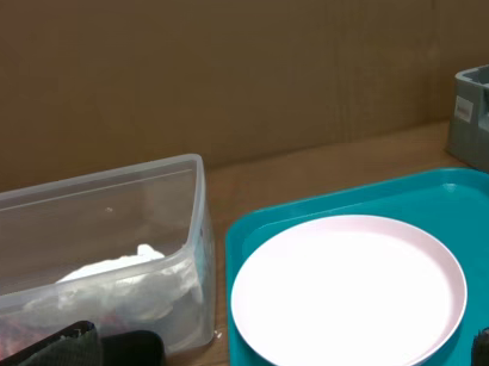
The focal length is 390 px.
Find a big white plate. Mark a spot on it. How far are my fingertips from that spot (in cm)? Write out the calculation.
Where the fingertips would meet: at (284, 343), depth ≈ 9.5 cm
Big white plate: at (350, 290), depth ≈ 33.1 cm
Forward = object depth - fingertip depth = 33.1 - 9.5 = 23.6 cm
Right of the fingertips ≈ 5.3 cm
Down from the fingertips ≈ 3.8 cm
Distance = sqrt(forward^2 + right^2 + down^2) = sqrt(23.6^2 + 5.3^2 + 3.8^2) = 24.5 cm
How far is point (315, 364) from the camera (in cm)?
27.2
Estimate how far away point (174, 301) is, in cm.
27.0
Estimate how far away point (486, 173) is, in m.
0.43
